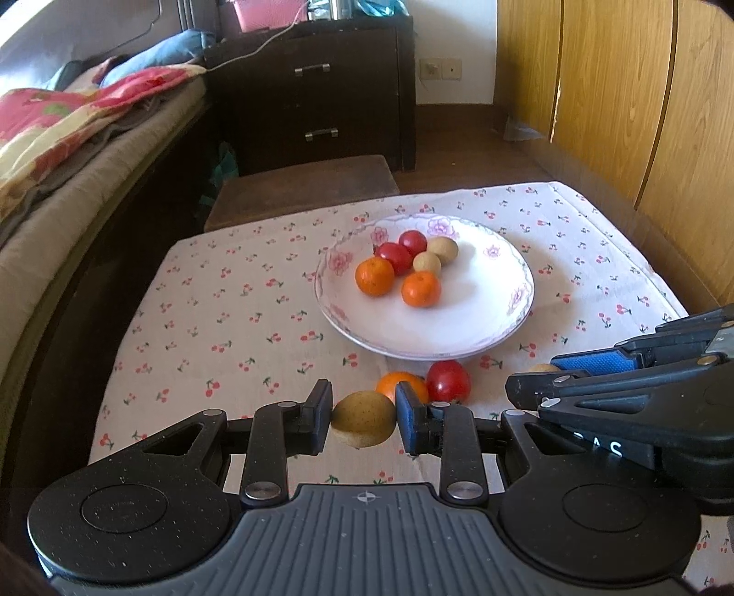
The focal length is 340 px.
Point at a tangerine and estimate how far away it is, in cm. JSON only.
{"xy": [373, 274], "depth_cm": 28.9}
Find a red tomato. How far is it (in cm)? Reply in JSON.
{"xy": [447, 379], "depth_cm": 22.0}
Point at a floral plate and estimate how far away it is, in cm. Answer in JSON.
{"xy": [487, 292], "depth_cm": 29.5}
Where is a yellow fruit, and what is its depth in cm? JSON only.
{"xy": [363, 421], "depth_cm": 13.6}
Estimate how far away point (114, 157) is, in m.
0.340
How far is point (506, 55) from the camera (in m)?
0.960
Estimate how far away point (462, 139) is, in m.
1.199
